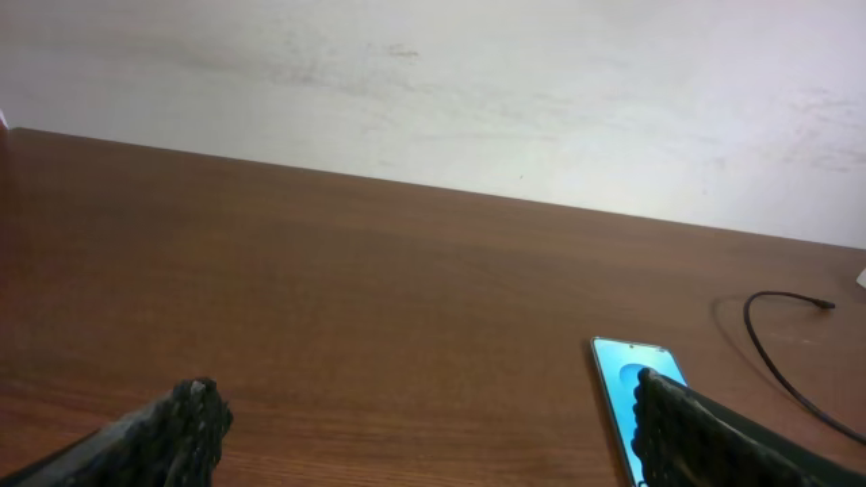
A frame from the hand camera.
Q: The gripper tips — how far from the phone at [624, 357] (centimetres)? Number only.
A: 31.2
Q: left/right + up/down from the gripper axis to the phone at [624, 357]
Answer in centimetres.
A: right by 15.6, down by 16.9
